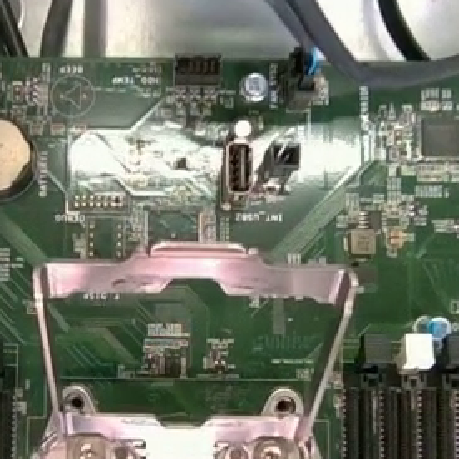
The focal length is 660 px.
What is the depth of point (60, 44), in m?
0.201
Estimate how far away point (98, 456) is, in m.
0.170
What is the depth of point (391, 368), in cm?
16.9
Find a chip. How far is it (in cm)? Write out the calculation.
Pixel: (439, 128)
Endpoints: (441, 115), (441, 157)
Size in the image = 157 - 115 = 42 px
Real size ~ 1.2 cm
Depth = focal length * real size / size in the image = 660 * 1.2 / 42 = 18.9 cm
